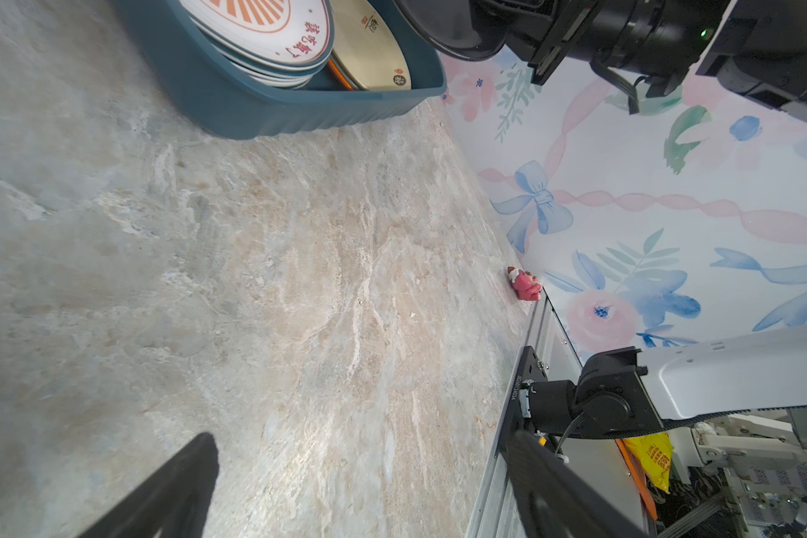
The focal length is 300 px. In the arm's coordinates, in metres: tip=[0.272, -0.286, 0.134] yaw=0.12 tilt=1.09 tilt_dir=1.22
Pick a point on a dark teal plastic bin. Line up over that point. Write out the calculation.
Dark teal plastic bin: at (242, 109)
Where the gripper would land: (231, 436)
Offset right in the image ≈ -0.044 m, ignoring height (the point only appears right of the landing spot because of the viewpoint)
Offset up in the image ≈ 0.172 m
Image right, in the arm's axes = (cos(yaw), sin(yaw)) = (cos(0.12), sin(0.12)) = (0.993, 0.120)
Image up, in the arm's axes = (-sin(yaw), cos(yaw)) = (-0.120, 0.993)
Move = offset right × image right + offset up × image up = -0.044 × (0.993, 0.120) + 0.172 × (-0.120, 0.993) = (-0.064, 0.166) m
New position = tip + move = (0.272, -0.286) + (-0.064, 0.166) = (0.208, -0.120) m
Distance to move = √((-0.064)² + 0.166²) = 0.178 m
Lined up before the move (within 0.02 m)? 0.178 ≥ 0.02, so no
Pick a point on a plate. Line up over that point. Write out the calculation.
Plate: at (278, 28)
Where the gripper would land: (231, 436)
Offset right in the image ≈ -0.030 m, ignoring height (the point only appears right of the landing spot because of the viewpoint)
Offset up in the image ≈ 0.289 m
Image right, in the arm's axes = (cos(yaw), sin(yaw)) = (cos(0.12), sin(0.12)) = (0.993, 0.120)
Image up, in the arm's axes = (-sin(yaw), cos(yaw)) = (-0.120, 0.993)
Move = offset right × image right + offset up × image up = -0.030 × (0.993, 0.120) + 0.289 × (-0.120, 0.993) = (-0.064, 0.283) m
New position = tip + move = (0.272, -0.286) + (-0.064, 0.283) = (0.208, -0.003) m
Distance to move = √((-0.064)² + 0.283²) = 0.290 m
Lined up before the move (within 0.02 m)? 0.290 ≥ 0.02, so no
